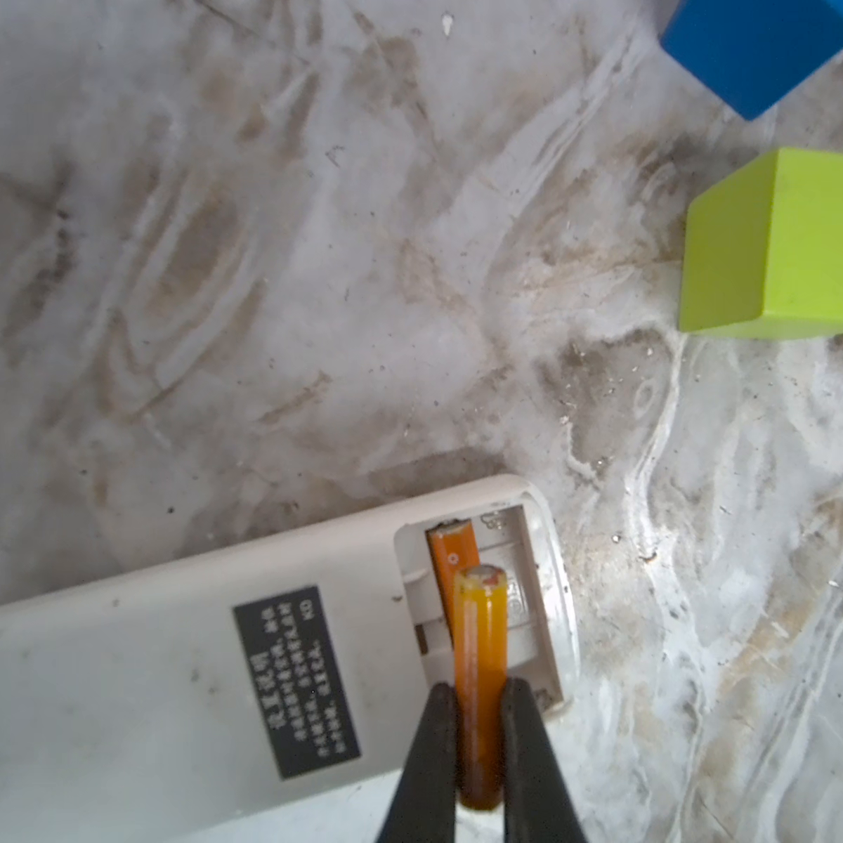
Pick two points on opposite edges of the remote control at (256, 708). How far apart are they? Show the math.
Actual size ≈ 5.3 cm
Edges: (215, 552), (282, 804)
Size in the image = sqrt((282 - 215)^2 + (804 - 552)^2) = 261 px
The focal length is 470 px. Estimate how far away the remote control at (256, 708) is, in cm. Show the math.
Distance = focal length * actual size / size in the image = 470 * 5.3 / 261 = 9.5 cm
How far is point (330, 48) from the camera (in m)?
0.104
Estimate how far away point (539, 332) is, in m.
0.115
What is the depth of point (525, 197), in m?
0.112
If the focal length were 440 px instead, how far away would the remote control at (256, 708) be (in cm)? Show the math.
Distance = focal length * actual size / size in the image = 440 * 5.3 / 261 = 8.9 cm
